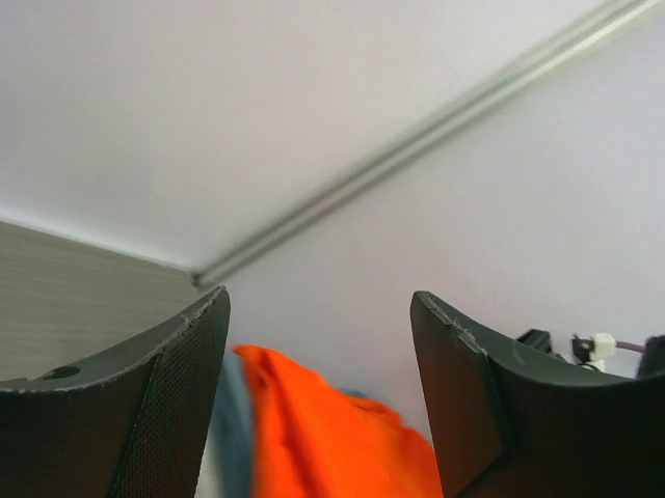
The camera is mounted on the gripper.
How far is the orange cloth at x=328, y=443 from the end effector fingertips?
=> 19.2cm
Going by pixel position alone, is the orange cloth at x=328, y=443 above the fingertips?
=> no
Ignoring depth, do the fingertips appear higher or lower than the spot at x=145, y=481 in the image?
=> higher
